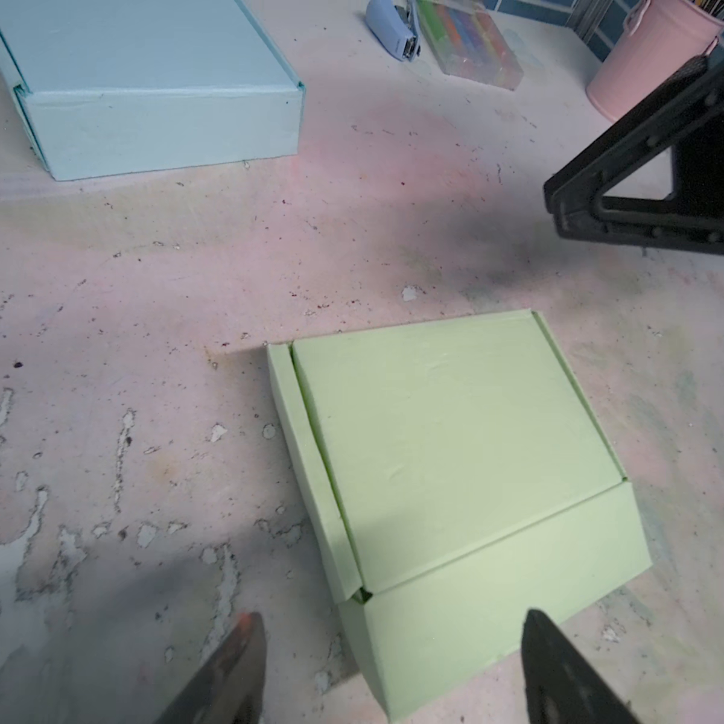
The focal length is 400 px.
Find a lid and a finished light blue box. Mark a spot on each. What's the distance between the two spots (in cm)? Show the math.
Lid: at (460, 438), depth ≈ 18.2 cm
Finished light blue box: at (161, 84), depth ≈ 22.2 cm
Offset across the image ≈ 23.7 cm
Depth offset = 22.2 - 18.2 = 4.0 cm
Distance = sqrt(offset across the image^2 + depth offset^2) = sqrt(23.7^2 + 4.0^2) = 24.0 cm
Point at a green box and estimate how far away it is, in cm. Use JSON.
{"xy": [467, 493], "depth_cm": 17.1}
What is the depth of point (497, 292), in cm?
30.5
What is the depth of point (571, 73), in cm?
56.2
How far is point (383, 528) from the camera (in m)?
0.154
